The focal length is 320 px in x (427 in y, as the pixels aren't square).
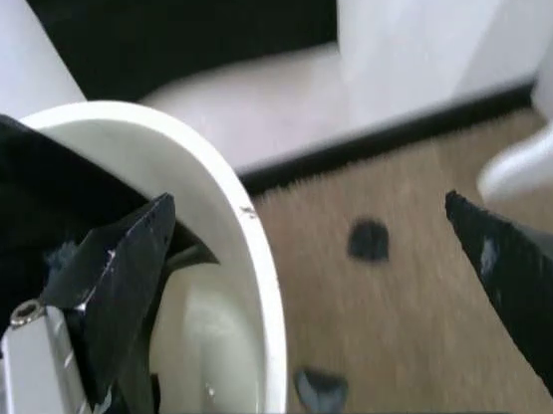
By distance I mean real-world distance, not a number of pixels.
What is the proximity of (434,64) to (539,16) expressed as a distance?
15.0 cm

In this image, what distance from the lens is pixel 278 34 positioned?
364 millimetres

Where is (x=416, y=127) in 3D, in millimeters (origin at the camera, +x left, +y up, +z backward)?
(-238, 101, -544)

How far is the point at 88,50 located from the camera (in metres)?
0.336

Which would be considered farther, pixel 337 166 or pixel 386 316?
pixel 337 166

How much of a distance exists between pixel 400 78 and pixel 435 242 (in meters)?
0.189

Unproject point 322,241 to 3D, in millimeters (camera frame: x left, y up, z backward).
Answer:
(-71, -40, -505)

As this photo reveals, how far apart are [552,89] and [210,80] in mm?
530

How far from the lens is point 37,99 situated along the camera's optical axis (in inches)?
15.83

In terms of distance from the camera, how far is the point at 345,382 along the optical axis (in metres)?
0.406

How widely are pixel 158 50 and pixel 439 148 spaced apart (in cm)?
45.9

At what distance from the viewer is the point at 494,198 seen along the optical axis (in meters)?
0.490

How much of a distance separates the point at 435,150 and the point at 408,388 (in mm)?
306

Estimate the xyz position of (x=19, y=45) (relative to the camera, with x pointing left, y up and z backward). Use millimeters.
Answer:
(294, 139, -360)

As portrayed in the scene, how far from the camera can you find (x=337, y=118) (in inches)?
19.79

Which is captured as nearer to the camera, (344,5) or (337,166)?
(344,5)

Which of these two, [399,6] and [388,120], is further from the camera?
[388,120]

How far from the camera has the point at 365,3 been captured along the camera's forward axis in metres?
0.398

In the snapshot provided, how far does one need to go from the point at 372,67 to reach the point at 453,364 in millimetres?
312

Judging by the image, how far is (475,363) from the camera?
15.37 inches

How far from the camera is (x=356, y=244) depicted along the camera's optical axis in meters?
0.493
